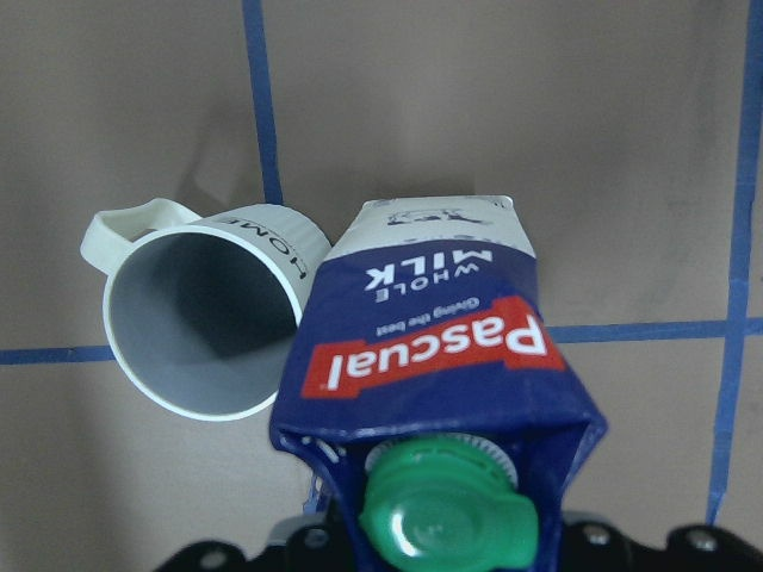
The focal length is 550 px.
- how much left or right till im lined up with the white ceramic mug
- Just about 107 millimeters left.
- For alignment with the white ceramic mug, how much vertical motion in the tool frame does the gripper need?
- A correction of 40 millimeters up.
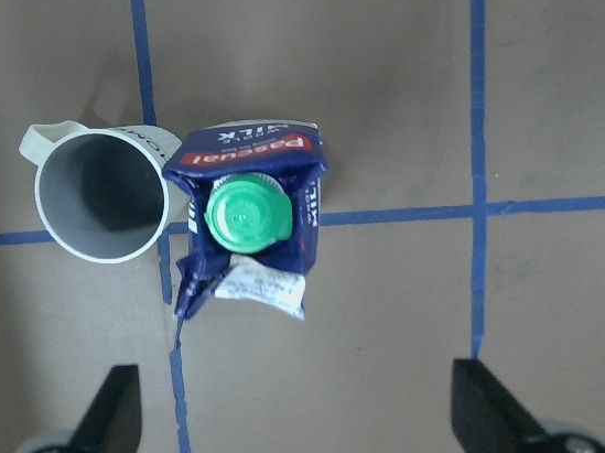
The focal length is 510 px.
- how much left or right till im lined up with the white ceramic mug at <106, 202>
- Just about 125 millimeters left.
- For alignment with the white ceramic mug at <106, 202>, how much vertical motion in the tool frame does the gripper need?
- A correction of 25 millimeters up.
